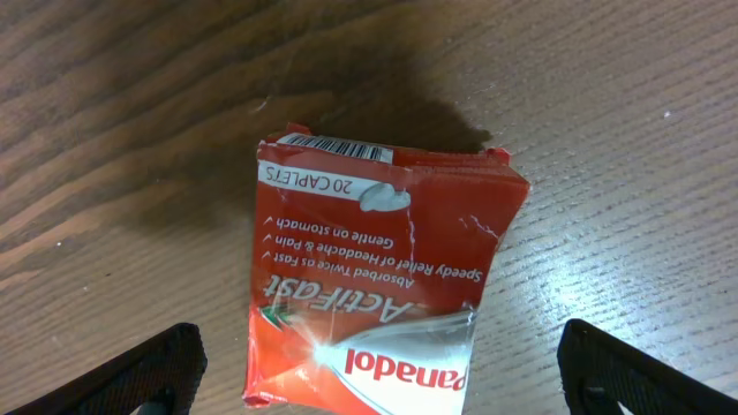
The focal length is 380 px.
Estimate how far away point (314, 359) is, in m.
0.109
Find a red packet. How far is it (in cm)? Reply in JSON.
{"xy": [385, 218], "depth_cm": 9.5}
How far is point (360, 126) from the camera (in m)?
0.125
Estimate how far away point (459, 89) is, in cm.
12.0
